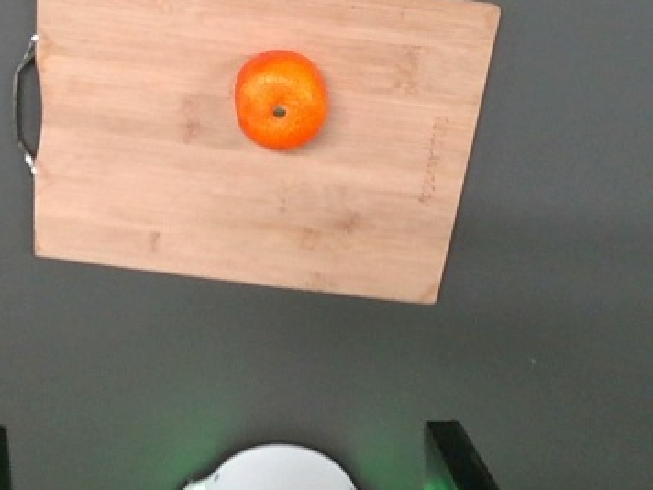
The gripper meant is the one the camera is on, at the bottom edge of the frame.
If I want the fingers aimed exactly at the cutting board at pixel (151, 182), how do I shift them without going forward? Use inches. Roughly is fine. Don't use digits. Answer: Left: three inches; up: two inches
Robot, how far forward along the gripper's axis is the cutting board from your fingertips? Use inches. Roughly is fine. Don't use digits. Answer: Fifteen inches
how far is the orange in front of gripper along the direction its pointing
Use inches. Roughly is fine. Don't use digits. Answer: Twelve inches
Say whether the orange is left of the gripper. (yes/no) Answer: No
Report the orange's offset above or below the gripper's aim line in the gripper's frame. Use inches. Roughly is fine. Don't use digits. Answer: Up: four inches
